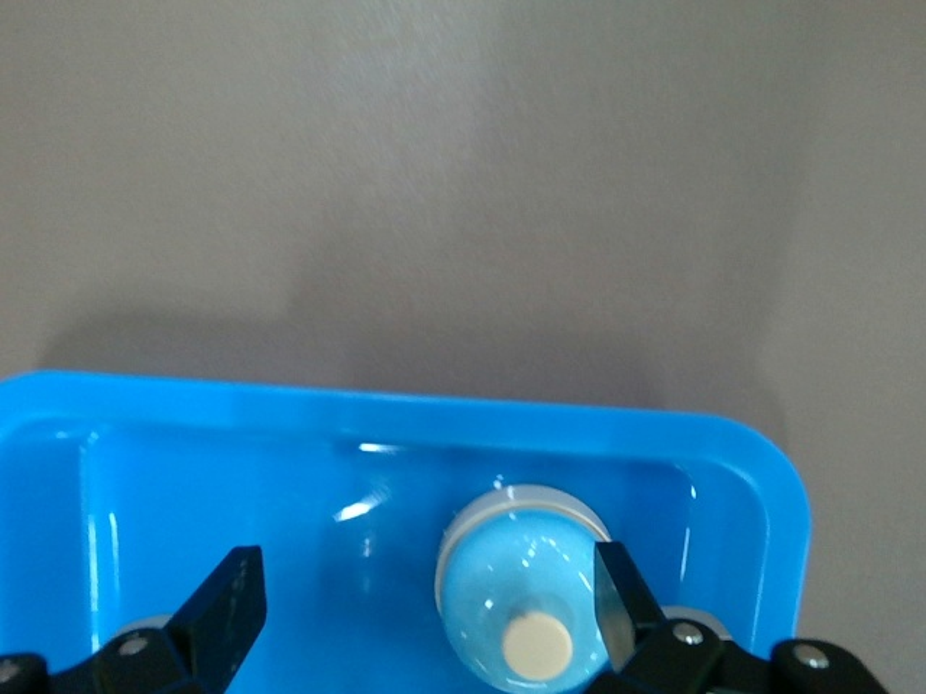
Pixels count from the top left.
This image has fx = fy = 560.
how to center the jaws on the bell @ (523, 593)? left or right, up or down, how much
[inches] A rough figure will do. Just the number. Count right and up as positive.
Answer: 1, 0
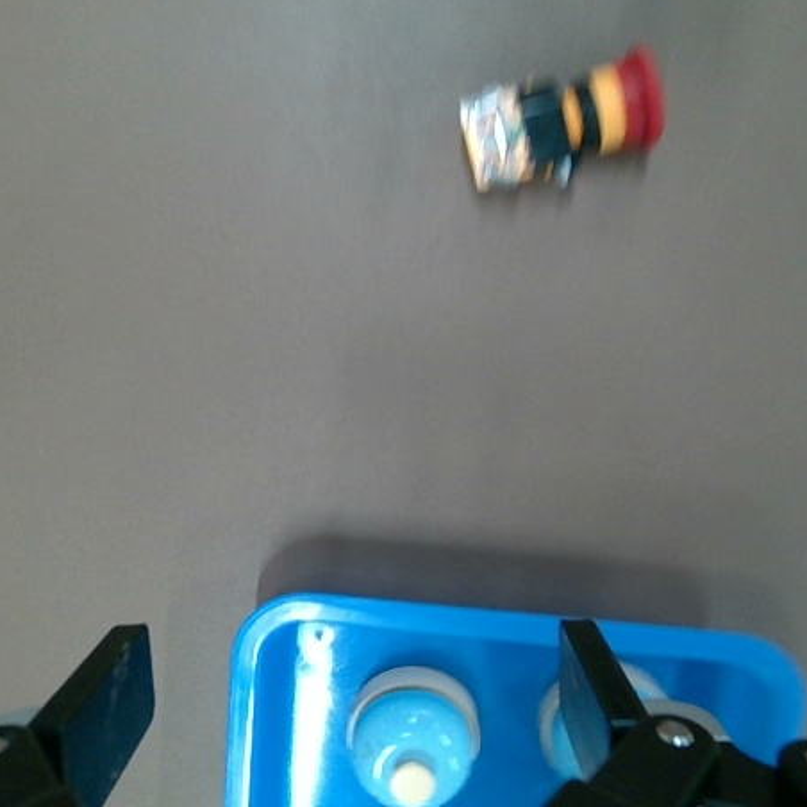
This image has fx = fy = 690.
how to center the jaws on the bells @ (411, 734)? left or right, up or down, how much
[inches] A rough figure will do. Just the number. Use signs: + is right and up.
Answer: 1, -5
